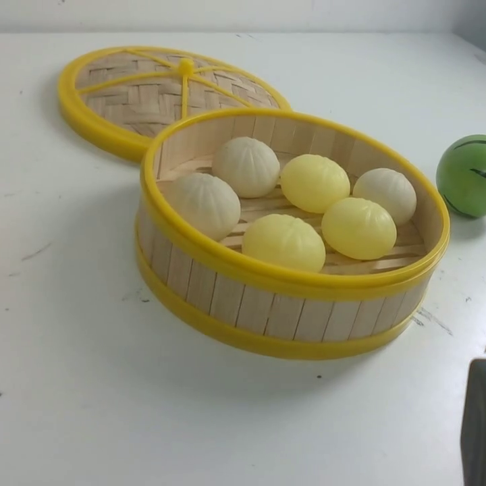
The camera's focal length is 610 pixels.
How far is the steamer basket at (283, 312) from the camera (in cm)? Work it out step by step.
Physical size ≈ 19.1 cm
Opposite edges: (141, 195), (430, 275)
Apparent size = √((430 - 141)² + (275 - 195)²) = 300 px
Distance = focal length · physical size / apparent size = 610 · 19.1 / 300 = 38.8 cm
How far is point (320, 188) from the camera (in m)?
0.46
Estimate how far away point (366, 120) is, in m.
0.71
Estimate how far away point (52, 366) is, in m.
0.34
